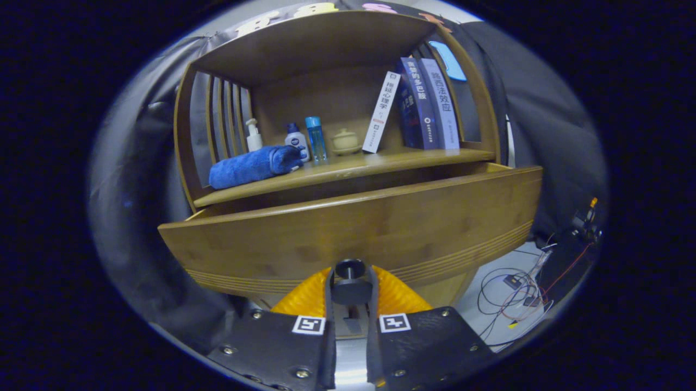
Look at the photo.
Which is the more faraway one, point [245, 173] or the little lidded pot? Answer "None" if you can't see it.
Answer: the little lidded pot
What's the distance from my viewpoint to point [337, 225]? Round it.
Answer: 14 cm
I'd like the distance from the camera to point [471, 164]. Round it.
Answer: 27 cm
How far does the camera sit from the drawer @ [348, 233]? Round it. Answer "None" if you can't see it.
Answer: 14 cm
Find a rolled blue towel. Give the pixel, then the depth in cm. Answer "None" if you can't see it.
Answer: [253, 165], 26 cm
